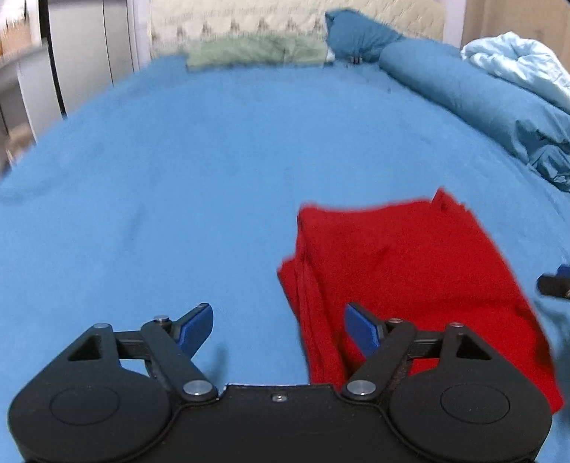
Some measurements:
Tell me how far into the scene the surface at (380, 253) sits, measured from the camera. About 0.217 m
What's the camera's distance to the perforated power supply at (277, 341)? No perforated power supply in view, so I can't say.
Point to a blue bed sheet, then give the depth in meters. (171, 173), 0.351 m
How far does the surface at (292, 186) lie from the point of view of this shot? About 0.331 m
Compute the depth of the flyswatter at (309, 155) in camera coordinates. This photo doesn't show any flyswatter.
